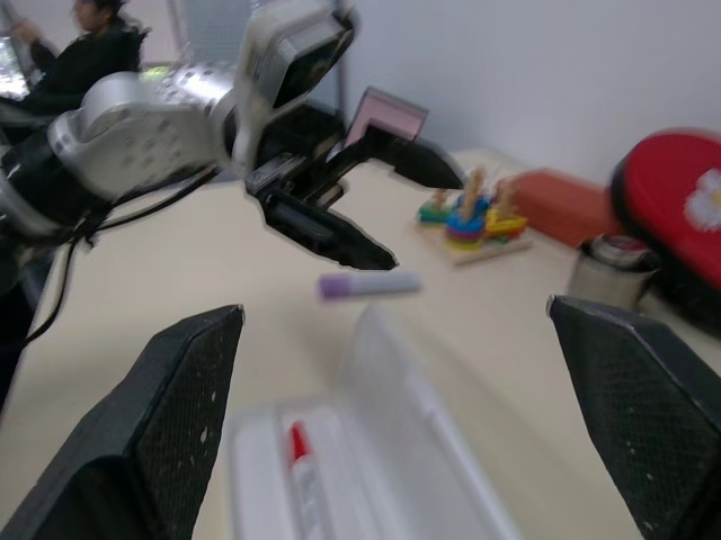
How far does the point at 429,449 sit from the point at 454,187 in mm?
149

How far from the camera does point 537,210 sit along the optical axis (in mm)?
632

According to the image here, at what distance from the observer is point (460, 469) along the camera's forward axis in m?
0.207

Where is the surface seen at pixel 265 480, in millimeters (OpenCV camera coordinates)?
(-59, 141, 295)

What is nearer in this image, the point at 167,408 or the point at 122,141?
the point at 167,408

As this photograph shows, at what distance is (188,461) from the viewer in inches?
2.79

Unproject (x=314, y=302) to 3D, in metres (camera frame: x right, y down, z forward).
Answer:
(-0.042, 0.034, 0.473)

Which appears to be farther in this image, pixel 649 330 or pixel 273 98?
pixel 273 98

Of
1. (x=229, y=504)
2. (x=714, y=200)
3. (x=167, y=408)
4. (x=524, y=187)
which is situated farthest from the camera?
(x=524, y=187)

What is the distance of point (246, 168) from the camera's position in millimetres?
245

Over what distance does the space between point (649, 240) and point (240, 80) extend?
440mm

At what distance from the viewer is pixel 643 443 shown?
70 mm

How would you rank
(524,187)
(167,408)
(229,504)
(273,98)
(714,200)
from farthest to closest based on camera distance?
1. (524,187)
2. (714,200)
3. (229,504)
4. (273,98)
5. (167,408)

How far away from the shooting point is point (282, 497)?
0.286 meters

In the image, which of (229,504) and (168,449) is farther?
(229,504)

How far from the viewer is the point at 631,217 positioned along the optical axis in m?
0.471

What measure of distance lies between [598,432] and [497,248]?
1.699 ft

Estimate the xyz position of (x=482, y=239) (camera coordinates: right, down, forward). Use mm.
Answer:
(167, -40, 579)

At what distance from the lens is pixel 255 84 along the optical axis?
0.669 feet

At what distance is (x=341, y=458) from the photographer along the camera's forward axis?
31.1cm

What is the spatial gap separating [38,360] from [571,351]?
1.464ft

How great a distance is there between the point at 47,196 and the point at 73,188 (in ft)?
0.053

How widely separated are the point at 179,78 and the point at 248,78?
0.095 meters
